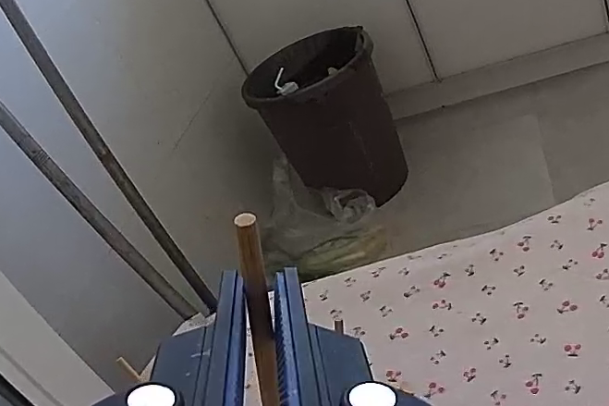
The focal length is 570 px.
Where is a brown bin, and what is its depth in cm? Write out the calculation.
Location: (333, 128)
Edges: (275, 140), (388, 107)
Size in pixels = √((388 − 275)² + (140 − 107)²) = 118 px
Physical size ≈ 21.6 cm
Distance from the camera = focal length × physical size ÷ size in pixels = 570 × 21.6 ÷ 118 = 104.3 cm
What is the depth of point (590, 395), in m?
0.332
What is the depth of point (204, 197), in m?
1.022
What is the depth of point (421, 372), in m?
0.431
